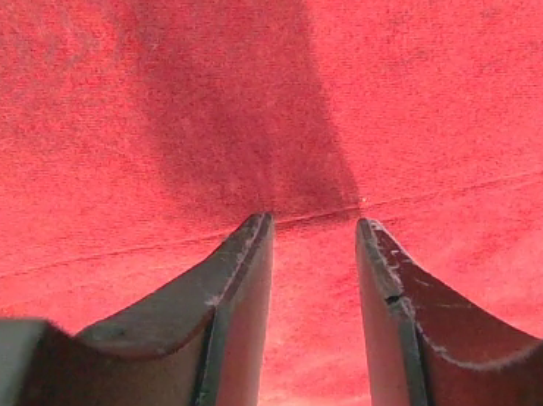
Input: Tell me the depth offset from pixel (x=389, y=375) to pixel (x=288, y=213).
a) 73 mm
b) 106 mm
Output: a)
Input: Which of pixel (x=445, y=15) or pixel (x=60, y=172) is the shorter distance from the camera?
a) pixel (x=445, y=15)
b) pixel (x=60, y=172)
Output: a)
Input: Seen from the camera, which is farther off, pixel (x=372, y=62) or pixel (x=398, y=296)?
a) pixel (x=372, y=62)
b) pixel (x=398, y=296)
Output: a)
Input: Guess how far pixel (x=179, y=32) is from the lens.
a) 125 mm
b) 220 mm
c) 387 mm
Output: a)
